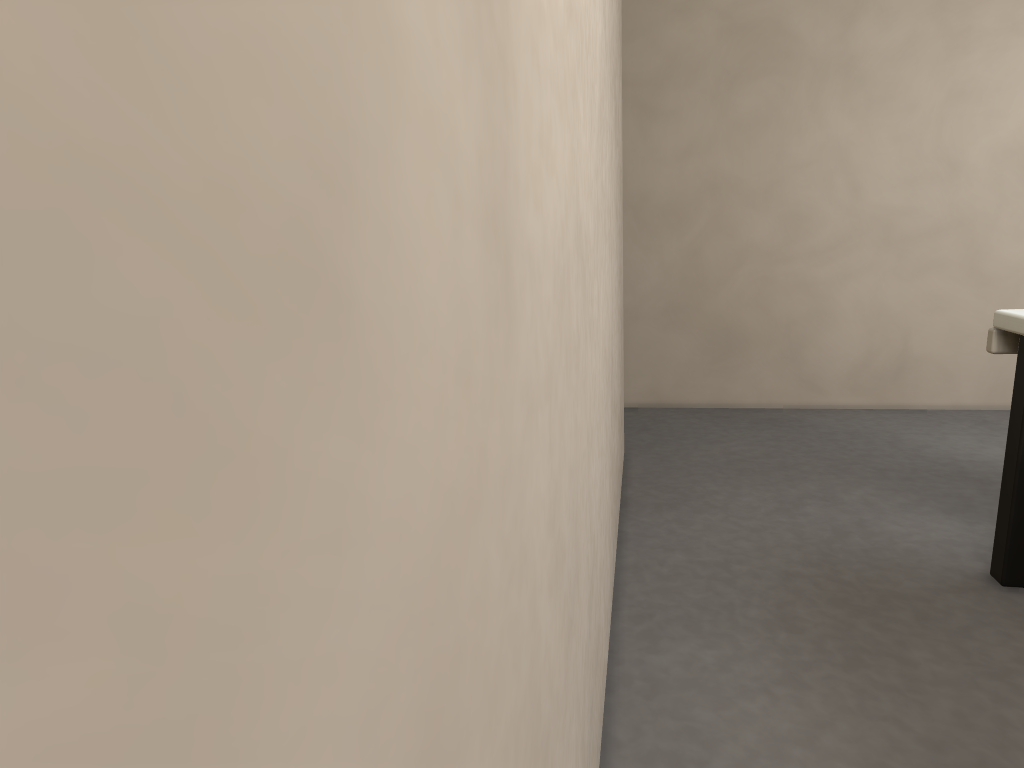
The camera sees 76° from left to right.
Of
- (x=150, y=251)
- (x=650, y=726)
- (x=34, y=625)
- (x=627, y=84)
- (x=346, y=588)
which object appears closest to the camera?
(x=34, y=625)

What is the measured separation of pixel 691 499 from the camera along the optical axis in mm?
2439

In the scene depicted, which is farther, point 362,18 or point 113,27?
point 362,18

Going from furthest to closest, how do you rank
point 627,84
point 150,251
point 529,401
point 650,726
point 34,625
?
point 627,84
point 650,726
point 529,401
point 150,251
point 34,625

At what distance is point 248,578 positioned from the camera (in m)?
0.133

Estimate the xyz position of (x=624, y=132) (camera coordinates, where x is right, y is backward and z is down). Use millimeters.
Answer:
(595, -3450, -1330)

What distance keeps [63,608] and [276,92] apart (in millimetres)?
109

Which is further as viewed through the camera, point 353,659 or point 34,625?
point 353,659

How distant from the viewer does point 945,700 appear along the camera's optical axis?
1362 mm

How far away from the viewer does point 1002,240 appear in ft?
10.593

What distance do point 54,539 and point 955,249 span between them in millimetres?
3986

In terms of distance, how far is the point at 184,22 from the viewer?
0.374 ft

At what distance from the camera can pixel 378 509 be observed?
0.198 metres

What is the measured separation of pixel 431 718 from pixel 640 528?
2.057 meters

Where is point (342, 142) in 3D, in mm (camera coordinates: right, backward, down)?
(-45, -174, -64)

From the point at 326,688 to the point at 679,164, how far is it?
11.856ft

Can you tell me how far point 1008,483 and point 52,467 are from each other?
2164mm

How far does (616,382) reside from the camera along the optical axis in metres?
2.079

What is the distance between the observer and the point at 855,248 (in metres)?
3.362

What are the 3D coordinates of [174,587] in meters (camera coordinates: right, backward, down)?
(-0.058, -0.112, 0.035)

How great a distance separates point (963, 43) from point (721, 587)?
2948 mm

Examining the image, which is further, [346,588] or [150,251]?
[346,588]

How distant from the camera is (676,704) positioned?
4.543ft
